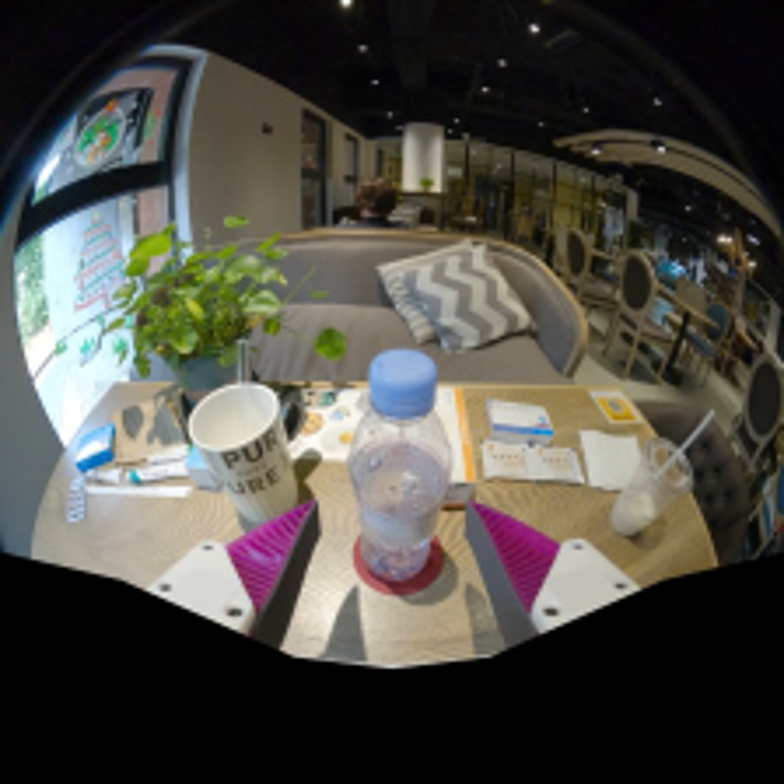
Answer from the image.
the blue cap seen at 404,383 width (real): 2.9 centimetres
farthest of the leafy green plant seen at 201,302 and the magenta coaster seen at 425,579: the leafy green plant
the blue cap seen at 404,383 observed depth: 13.5 centimetres
